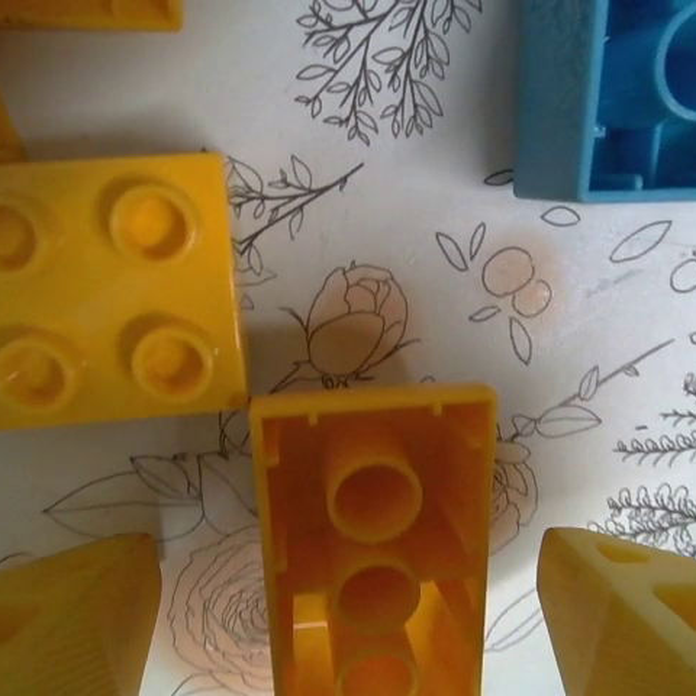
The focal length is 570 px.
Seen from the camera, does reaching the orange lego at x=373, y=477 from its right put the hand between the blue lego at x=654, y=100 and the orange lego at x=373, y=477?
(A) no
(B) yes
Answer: (B)
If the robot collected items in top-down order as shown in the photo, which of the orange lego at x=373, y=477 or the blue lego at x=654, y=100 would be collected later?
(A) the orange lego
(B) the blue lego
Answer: (A)
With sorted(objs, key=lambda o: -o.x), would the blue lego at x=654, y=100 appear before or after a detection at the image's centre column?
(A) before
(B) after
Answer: (A)
